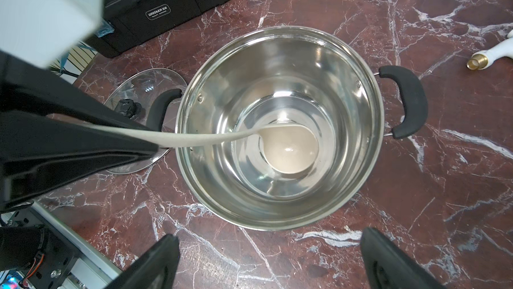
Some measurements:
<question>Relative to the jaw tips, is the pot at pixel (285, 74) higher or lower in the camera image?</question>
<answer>higher</answer>
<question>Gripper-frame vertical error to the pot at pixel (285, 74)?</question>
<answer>up: 16 mm</answer>
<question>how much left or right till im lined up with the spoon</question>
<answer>right: 29 mm</answer>
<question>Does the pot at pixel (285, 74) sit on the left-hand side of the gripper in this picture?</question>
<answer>nope</answer>
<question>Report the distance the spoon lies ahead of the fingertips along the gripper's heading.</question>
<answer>186 mm</answer>
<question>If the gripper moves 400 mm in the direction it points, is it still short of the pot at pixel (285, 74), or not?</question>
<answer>nope</answer>
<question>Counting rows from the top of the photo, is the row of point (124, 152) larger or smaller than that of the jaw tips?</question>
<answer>smaller</answer>
